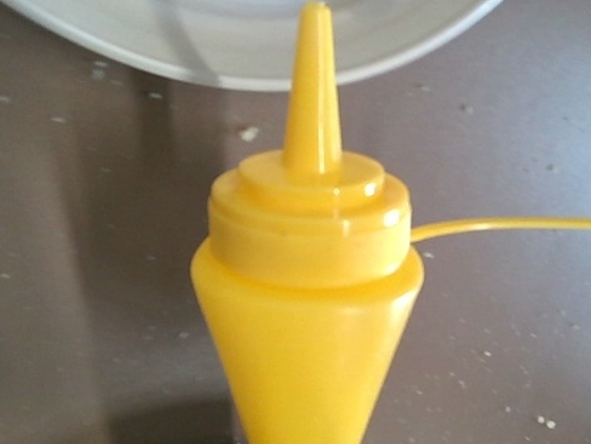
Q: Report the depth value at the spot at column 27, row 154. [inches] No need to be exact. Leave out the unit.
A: 6
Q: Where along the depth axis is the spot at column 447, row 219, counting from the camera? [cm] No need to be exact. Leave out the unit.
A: 24
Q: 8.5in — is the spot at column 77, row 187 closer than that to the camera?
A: Yes.
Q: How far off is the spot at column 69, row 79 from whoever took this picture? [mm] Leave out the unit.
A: 154
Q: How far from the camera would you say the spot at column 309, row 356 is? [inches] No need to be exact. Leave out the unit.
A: 4
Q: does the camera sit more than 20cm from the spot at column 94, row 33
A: No.
